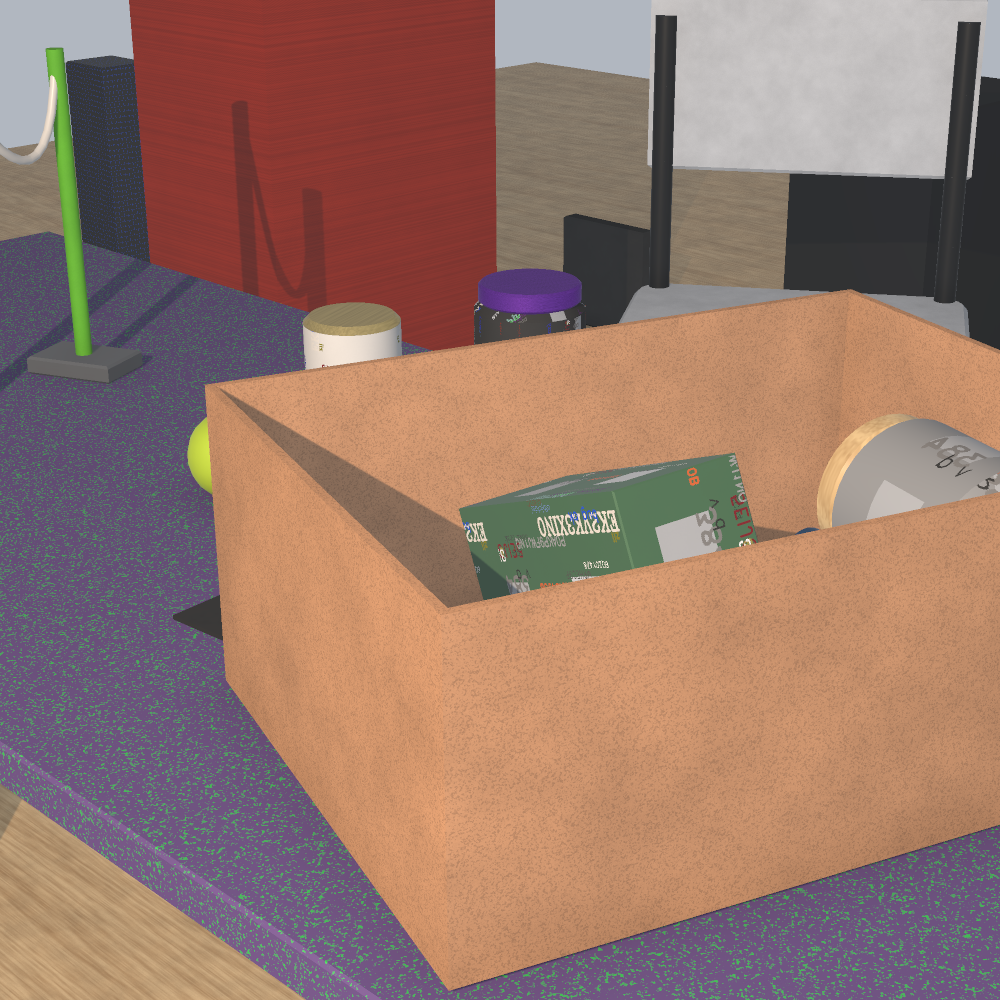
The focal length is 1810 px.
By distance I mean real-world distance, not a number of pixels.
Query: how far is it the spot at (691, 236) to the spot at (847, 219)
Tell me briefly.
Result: Looks like 4.1 ft.
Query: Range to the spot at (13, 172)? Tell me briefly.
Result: About 17.6 ft from the camera.
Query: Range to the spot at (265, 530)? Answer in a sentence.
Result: It's 2.8 ft away.
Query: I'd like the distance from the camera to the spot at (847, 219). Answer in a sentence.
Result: It's roughly 11.1 ft from the lens.
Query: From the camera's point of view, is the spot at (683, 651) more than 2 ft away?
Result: Yes
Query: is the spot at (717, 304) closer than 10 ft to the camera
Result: Yes
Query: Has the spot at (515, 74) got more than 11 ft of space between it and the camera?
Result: Yes
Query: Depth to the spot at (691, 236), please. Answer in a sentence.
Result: Its depth is about 15.1 ft.
